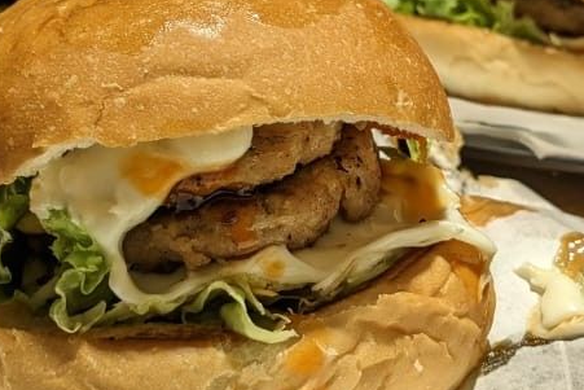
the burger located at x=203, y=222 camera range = 39.6 cm
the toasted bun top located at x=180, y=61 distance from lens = 38.4 cm
